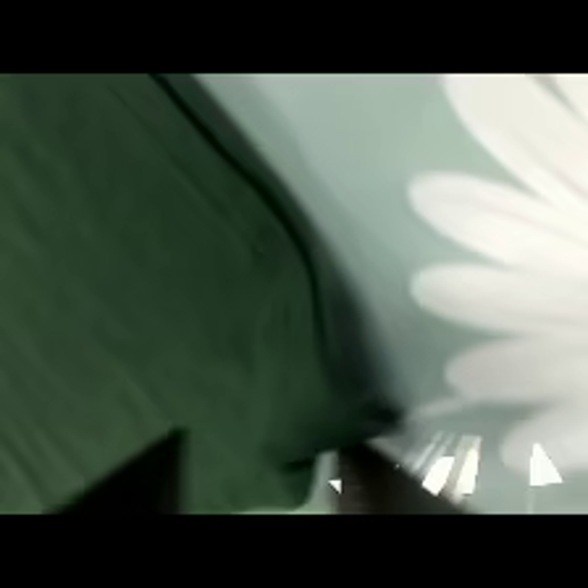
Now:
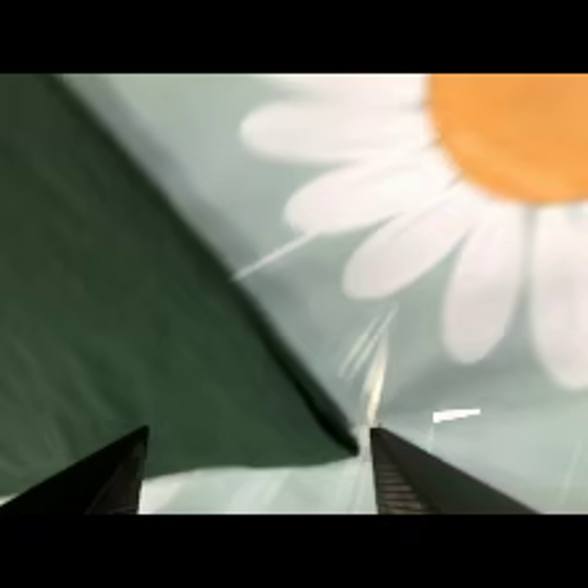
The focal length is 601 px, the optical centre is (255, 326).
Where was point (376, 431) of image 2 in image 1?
on the gripper
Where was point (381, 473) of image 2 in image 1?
on the gripper
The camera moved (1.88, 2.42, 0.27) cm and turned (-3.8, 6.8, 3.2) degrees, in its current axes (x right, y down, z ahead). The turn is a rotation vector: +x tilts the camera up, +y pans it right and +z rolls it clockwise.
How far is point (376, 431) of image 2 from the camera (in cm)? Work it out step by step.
Match in image 1: it moves with the camera, so can't triangulate
Depth by eye ~ 19.0 cm
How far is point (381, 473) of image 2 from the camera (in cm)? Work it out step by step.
Match in image 1: it moves with the camera, so can't triangulate
Depth by eye ~ 18.5 cm
